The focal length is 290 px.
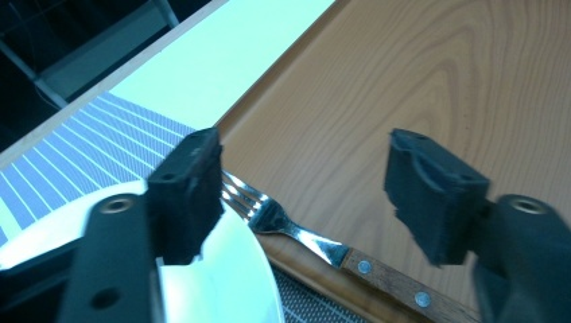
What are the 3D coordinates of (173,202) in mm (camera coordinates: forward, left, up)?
(74, 29, -10)

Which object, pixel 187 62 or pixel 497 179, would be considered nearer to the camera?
pixel 497 179

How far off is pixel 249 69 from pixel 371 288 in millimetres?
248

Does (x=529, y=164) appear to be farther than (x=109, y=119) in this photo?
No

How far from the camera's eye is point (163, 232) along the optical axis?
0.08 meters

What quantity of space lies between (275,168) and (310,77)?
4.15 inches

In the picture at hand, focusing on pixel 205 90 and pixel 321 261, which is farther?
pixel 205 90

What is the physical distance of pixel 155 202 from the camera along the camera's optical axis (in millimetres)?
74

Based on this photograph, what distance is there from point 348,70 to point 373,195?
0.13 m

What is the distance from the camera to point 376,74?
243 mm

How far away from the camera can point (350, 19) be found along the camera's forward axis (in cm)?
31.5

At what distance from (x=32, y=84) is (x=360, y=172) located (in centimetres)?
167.0

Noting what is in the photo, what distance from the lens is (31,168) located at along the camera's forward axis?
301 mm

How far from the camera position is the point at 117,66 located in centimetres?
157.9

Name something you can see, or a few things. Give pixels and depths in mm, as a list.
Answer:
- fork [290, 228]: 169 mm
- plate [229, 296]: 132 mm

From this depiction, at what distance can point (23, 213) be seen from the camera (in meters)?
0.26

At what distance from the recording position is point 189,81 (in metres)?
0.33

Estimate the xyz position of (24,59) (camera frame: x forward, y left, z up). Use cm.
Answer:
(127.3, 114.3, 44.7)
